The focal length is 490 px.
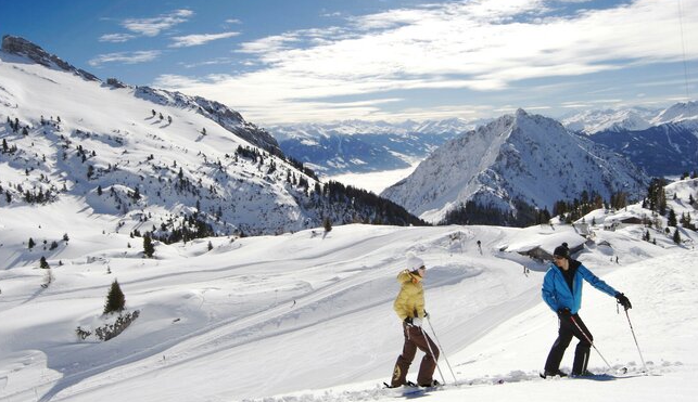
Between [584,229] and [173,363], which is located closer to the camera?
[173,363]

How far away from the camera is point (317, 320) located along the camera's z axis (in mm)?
29935

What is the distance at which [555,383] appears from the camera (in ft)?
28.4

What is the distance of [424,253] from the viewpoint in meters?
45.0

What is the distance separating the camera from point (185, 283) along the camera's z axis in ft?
134

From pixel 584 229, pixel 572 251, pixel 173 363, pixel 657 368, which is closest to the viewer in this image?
pixel 657 368

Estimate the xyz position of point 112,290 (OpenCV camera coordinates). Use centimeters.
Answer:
(-1478, 565, 3097)

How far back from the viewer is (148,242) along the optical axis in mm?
62713

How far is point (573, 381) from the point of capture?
8565 millimetres

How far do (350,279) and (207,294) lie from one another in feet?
33.0

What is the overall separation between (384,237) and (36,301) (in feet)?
98.5

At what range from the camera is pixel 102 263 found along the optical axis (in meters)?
50.5

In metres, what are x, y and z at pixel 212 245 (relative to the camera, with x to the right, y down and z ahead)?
(-17.65, 5.80, 63.77)

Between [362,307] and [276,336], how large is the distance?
20.3ft

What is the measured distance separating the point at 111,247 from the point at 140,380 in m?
61.5

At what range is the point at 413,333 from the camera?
391 inches

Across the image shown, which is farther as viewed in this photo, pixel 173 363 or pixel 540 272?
pixel 540 272

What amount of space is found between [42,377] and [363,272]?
69.6 ft

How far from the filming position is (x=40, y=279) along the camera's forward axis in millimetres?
40397

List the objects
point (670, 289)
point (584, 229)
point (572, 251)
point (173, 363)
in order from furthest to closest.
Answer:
point (584, 229)
point (572, 251)
point (173, 363)
point (670, 289)

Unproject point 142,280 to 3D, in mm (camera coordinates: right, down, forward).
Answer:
(-17538, 6777, 42121)

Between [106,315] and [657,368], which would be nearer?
[657,368]

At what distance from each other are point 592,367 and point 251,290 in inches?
1096
